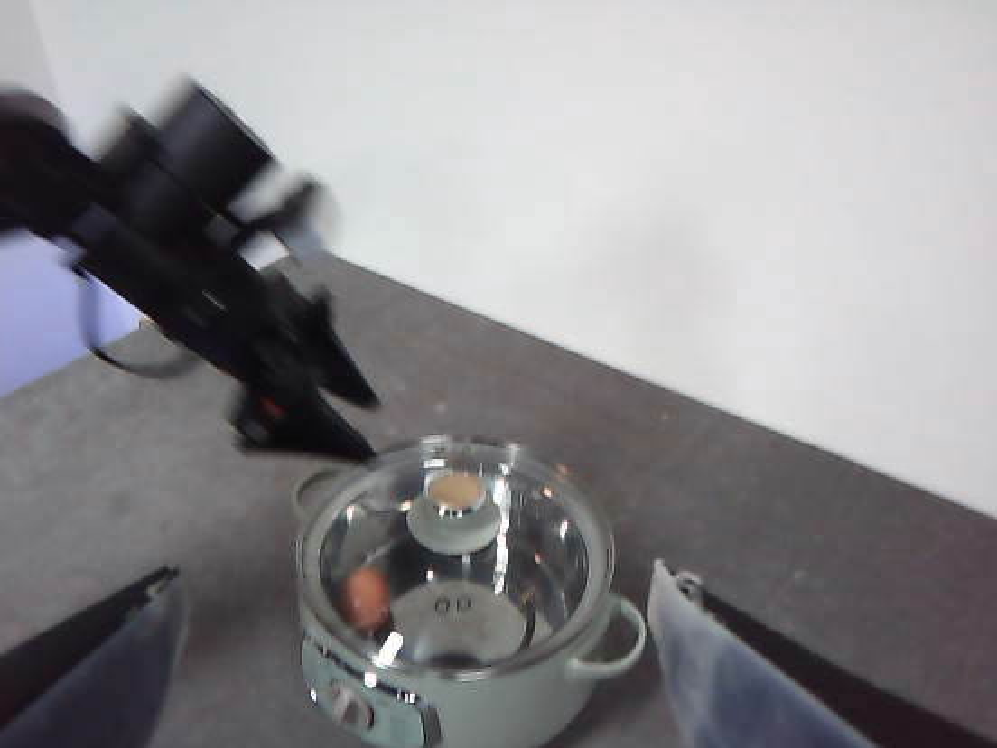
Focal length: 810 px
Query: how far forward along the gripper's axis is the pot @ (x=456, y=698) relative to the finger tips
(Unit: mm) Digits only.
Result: 321
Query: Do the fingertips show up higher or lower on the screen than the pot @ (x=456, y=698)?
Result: higher
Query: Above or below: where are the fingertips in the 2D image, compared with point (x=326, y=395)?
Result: below
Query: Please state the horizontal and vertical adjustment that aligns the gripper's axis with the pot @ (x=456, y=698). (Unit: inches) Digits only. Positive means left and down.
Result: [-0.6, 11.3]
